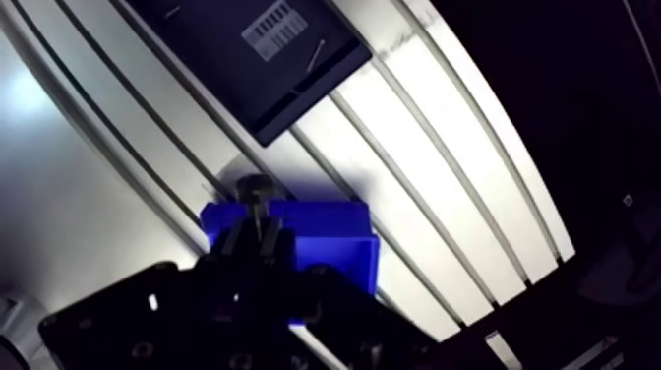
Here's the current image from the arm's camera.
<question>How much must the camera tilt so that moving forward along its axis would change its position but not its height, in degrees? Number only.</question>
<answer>68</answer>
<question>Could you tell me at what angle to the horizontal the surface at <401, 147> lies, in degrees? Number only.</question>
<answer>0</answer>
